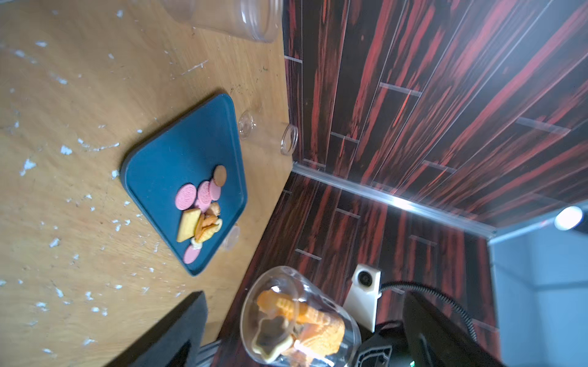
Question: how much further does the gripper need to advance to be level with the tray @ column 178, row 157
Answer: 23.5 centimetres or so.

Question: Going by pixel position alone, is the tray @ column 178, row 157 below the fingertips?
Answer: No.

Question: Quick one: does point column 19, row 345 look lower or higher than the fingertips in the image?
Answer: In the image, point column 19, row 345 appears lower than the fingertips.

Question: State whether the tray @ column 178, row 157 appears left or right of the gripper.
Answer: From what I can see, left.

